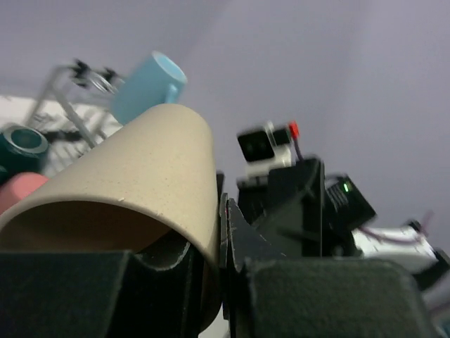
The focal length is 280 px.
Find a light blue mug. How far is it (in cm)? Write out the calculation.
Location: (157, 82)
Edges: (117, 120), (177, 65)
Apparent size = sqrt((177 - 117)^2 + (120 - 65)^2) = 81 px
Physical size ≈ 11.8 cm
Depth = focal length * physical size / apparent size = 280 * 11.8 / 81 = 40.8 cm
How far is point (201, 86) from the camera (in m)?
0.96
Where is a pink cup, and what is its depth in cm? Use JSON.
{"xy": [24, 183], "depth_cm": 33.0}
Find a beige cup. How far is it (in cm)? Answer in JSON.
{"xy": [143, 184], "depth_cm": 9.4}
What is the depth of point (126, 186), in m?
0.09
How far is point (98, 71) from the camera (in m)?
0.45
